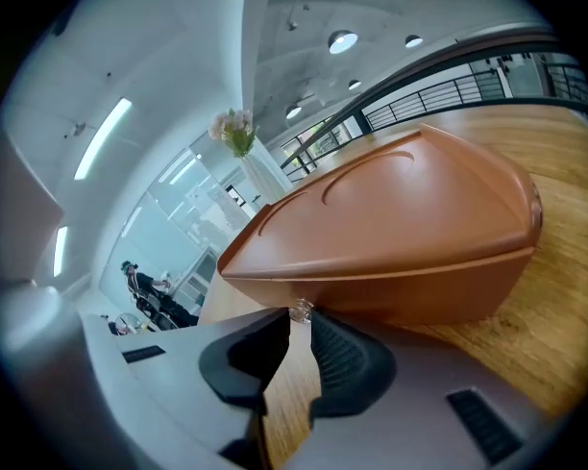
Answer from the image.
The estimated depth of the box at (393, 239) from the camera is 2.0 inches.
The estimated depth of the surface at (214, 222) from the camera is 102.1 inches.
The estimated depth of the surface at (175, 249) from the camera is 95.0 inches.
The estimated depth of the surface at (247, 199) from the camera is 167.2 inches.
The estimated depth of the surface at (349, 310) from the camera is 3.6 inches.
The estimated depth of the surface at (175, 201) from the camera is 89.4 inches.
